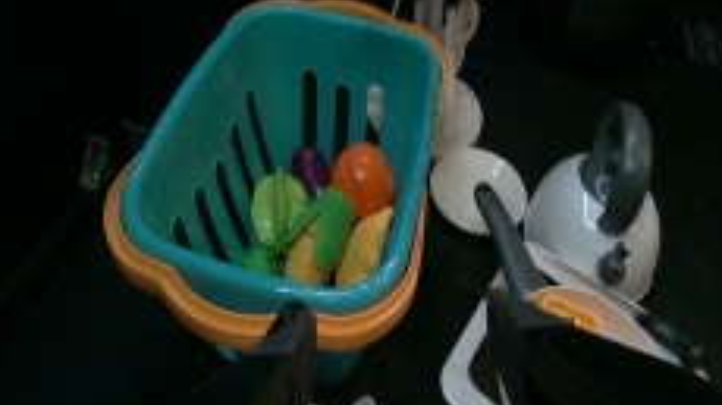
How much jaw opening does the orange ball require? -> approximately 43 mm
